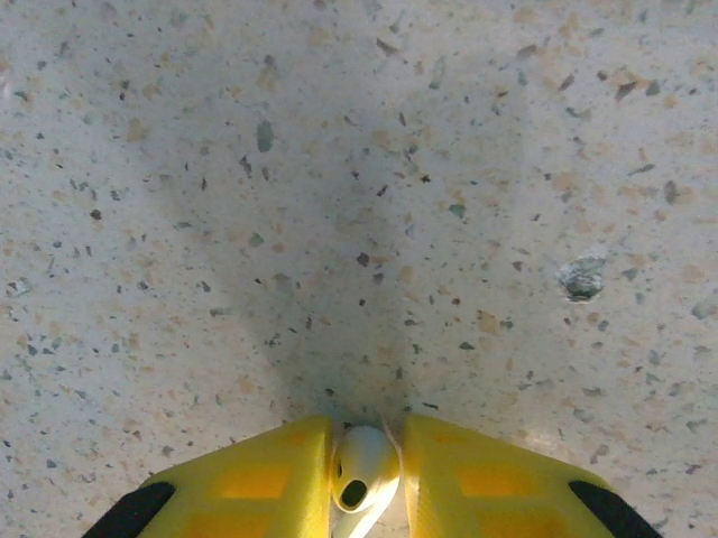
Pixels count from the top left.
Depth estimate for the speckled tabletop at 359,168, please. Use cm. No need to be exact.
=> 8 centimeters.
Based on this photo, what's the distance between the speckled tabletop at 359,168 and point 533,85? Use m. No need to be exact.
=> 0.03 meters.
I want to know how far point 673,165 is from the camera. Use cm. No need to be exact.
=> 7 centimeters.
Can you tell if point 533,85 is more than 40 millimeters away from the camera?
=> Yes.
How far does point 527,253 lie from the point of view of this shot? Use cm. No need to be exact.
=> 8 centimeters.
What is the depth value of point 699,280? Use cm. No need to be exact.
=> 8 centimeters.
